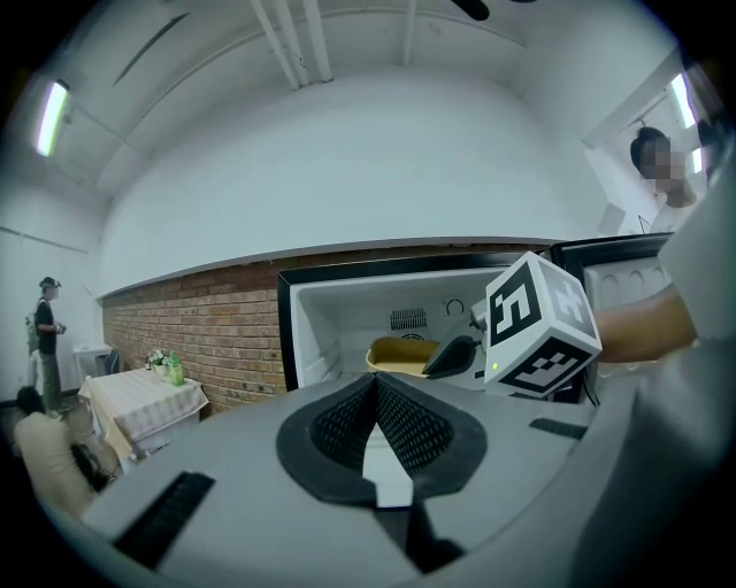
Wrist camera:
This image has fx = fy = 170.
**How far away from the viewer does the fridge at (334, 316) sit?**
Looks like 39.3 centimeters.

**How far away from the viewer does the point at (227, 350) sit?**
Looks like 77.3 centimeters.

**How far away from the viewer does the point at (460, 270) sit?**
Looks like 21.8 centimeters.

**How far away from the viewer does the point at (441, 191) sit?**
Looks like 68.5 centimeters.

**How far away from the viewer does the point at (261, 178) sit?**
Looks like 71.8 centimeters.

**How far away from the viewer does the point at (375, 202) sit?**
Looks like 68.9 centimeters.

